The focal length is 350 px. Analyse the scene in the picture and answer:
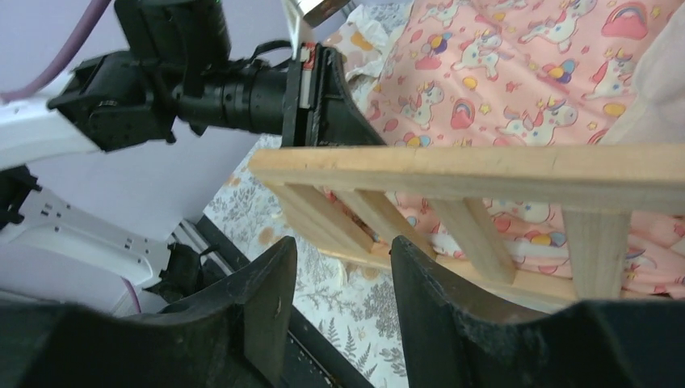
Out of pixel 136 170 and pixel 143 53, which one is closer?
pixel 143 53

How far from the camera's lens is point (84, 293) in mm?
773

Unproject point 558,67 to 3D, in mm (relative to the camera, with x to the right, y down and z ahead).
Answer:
(200, -122, 325)

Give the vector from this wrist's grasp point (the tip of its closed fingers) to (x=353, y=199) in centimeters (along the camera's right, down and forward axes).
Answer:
(0.6, -1.7, 9.5)

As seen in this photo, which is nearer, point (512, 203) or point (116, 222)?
point (512, 203)

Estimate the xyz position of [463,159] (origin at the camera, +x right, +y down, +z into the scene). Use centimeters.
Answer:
(5.6, -1.8, 16.7)

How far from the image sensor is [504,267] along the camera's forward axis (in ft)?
0.868

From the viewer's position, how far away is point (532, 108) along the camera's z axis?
31.1 centimetres

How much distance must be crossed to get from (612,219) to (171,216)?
893mm

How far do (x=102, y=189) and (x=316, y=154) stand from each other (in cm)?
71.6

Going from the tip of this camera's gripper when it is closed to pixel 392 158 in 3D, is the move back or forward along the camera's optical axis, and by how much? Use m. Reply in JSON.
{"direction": "forward", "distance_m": 0.042}

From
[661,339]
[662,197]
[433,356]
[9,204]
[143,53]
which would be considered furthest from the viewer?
[9,204]

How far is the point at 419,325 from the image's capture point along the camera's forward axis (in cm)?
9.0

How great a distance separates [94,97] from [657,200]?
358mm

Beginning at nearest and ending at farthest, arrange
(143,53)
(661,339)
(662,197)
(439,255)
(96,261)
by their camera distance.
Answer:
(661,339) → (662,197) → (143,53) → (439,255) → (96,261)

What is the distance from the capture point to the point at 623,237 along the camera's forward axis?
0.174 metres

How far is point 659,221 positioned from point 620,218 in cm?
10.8

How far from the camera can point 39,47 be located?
60.4 centimetres

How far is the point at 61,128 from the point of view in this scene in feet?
0.966

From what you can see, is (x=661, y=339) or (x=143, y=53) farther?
(x=143, y=53)

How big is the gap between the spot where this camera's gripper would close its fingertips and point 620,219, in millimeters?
130

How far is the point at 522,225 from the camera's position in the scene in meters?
0.273

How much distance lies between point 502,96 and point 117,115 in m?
0.339

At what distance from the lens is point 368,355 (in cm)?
45.6

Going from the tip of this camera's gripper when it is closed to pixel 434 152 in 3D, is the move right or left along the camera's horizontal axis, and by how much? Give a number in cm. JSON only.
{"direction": "right", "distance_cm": 4.6}

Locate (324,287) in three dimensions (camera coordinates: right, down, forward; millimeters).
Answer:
(-34, 140, 548)

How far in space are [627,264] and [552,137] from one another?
0.117m
